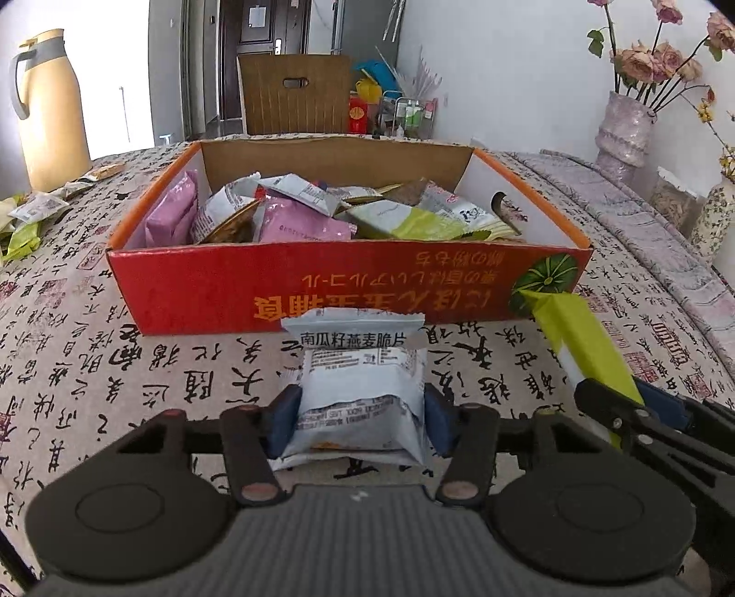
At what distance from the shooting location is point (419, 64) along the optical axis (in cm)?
193.0

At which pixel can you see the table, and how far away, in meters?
[92,367], 0.172 meters

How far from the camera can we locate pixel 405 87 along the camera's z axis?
84.17 inches

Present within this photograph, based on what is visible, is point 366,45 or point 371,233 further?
point 366,45

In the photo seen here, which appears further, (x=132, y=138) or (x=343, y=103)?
(x=132, y=138)

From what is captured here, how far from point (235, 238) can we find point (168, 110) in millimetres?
3045

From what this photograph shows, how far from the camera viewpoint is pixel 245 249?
0.542 ft

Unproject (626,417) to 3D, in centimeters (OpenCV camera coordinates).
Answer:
(12.2, 5.1, 11.7)

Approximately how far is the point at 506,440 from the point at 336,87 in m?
1.217

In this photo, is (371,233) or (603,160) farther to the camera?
(603,160)

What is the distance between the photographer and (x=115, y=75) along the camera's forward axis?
5.238 feet

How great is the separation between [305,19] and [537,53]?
12.491 feet

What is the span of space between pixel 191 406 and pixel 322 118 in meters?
1.123

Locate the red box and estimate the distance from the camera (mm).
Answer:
[321, 289], 192 mm

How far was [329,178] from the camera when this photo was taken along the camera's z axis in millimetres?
369

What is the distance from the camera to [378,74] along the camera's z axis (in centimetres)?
214.7

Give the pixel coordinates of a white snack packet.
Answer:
[360, 376]

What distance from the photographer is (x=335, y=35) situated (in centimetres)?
218.8

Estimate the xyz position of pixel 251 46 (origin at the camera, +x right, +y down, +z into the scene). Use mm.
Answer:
(-1389, -3311, 3262)

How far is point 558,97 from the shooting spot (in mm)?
826
